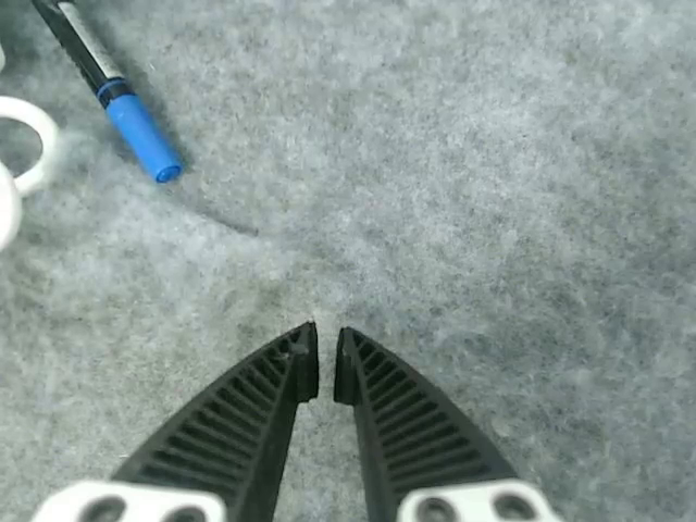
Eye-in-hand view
Estimate how far from the lens the blue-capped pen at <114, 87> is.
14.2 cm.
How much distance separates the camera from point <480, 312>?
14.1 cm.
depth of point <331, 158>
14.6 cm.
How far apart, point to point, are the blue-capped pen at <114, 87> and point <548, 470>?
16.2 cm.
From point <480, 312>, how far is point <230, 214>?
7.9 cm.
Tell me the distance from the camera to point <659, 127>.
14.4 cm.
Point <628, 445> is how far from the camera?
13.4 cm.
Is point <548, 470> out past 20 cm from the camera? Yes or no?
No.
